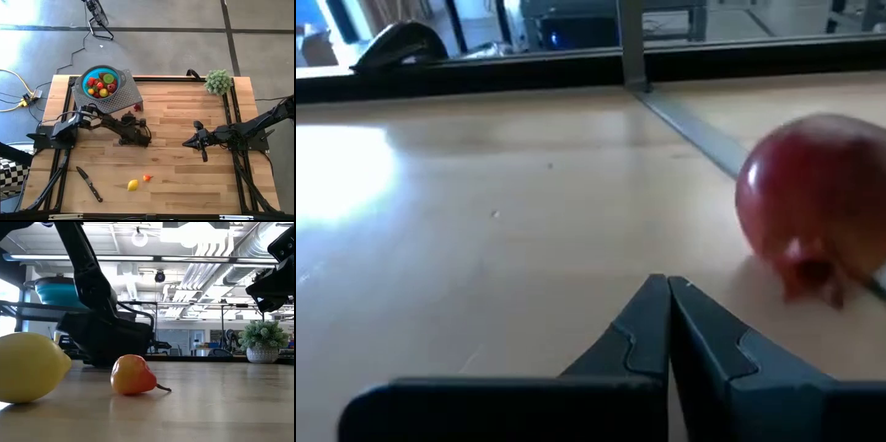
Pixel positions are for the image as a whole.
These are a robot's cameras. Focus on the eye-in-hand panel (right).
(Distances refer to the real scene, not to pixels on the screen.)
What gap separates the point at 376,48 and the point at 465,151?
128 millimetres

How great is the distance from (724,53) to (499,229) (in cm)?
20.9

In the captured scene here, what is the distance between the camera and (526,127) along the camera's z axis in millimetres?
284

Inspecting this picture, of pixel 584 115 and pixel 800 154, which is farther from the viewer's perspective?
pixel 584 115

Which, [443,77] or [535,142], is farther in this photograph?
[443,77]

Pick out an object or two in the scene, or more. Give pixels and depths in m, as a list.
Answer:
- dark red pomegranate-like fruit (830, 202): 0.116 m

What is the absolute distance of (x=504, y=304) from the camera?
15.4 cm

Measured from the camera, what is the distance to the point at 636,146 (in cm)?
24.3

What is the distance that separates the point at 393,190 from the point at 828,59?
0.995 ft

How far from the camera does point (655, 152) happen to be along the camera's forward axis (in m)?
0.233

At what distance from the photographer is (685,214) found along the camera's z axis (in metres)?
0.184

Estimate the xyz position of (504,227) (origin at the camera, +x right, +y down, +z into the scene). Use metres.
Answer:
(-0.041, 0.003, 0.194)

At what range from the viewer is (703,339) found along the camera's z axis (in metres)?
0.066

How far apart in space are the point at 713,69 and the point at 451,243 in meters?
0.223

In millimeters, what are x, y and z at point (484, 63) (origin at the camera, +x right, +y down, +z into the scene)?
(-80, -120, 310)

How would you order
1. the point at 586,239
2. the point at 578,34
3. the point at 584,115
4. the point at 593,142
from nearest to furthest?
the point at 586,239, the point at 593,142, the point at 584,115, the point at 578,34

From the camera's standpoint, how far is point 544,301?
152mm

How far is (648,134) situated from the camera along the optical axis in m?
0.253
